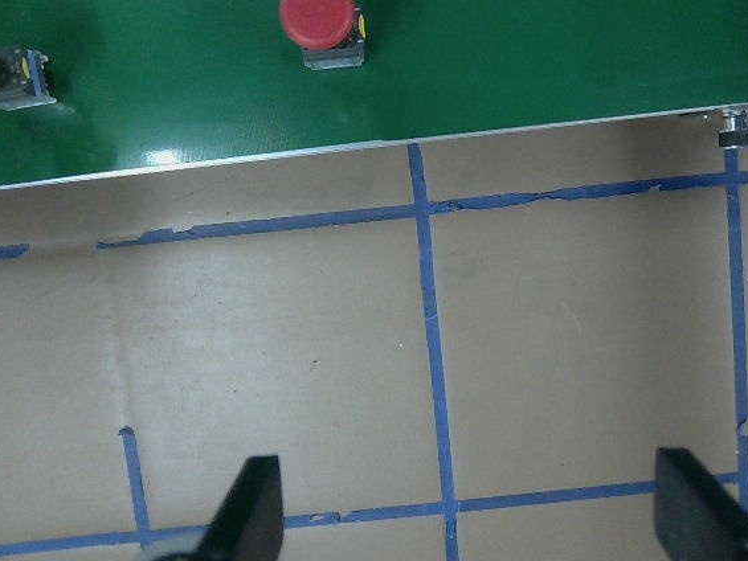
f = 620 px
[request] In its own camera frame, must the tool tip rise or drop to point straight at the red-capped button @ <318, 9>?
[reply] up
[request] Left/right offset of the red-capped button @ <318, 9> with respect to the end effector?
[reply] left: 6.5 centimeters
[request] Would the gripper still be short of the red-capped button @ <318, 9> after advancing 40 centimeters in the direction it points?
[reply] no
